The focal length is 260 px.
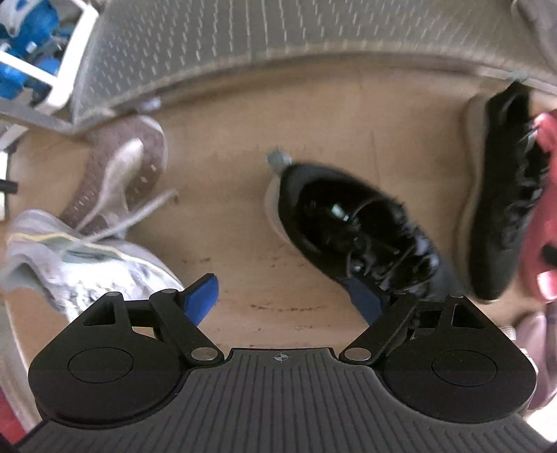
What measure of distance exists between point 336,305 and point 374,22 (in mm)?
313

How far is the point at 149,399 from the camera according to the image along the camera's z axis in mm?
43

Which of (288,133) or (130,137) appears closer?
(130,137)

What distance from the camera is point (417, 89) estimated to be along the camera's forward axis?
0.828 ft

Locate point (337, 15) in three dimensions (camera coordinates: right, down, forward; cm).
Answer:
(5.8, -22.4, 21.6)

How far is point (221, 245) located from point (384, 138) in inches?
8.44

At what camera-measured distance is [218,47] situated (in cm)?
23.3

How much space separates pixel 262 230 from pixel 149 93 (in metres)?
0.21

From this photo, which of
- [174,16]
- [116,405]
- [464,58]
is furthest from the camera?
[174,16]

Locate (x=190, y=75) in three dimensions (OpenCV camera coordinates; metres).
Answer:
(-0.103, -0.155, 0.239)

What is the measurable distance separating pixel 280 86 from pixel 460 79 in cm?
23.4

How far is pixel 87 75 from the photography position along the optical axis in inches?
10.37

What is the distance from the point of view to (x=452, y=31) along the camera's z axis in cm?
19.6

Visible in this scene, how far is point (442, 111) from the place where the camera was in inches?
9.69

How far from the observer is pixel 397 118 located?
25.6cm

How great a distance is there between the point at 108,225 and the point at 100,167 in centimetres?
6.3

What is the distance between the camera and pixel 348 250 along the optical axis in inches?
7.45

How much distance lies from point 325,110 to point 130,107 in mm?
240

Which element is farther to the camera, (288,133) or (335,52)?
(288,133)

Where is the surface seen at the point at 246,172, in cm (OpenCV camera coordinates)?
(-4.1, -4.9, 27.6)

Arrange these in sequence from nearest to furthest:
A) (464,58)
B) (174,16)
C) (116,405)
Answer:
(116,405) → (464,58) → (174,16)

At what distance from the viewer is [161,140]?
243mm

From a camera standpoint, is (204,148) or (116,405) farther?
(204,148)
